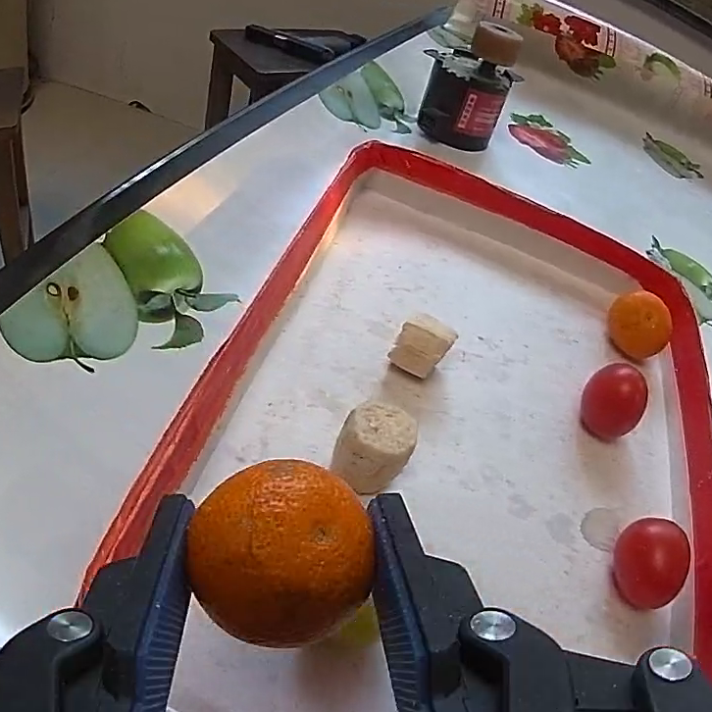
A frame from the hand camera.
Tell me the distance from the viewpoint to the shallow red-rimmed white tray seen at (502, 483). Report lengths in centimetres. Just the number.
21.7
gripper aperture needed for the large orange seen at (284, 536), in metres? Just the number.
0.034
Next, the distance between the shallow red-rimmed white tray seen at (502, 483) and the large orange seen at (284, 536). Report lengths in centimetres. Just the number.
14.6
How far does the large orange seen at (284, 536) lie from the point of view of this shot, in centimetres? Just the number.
10.0
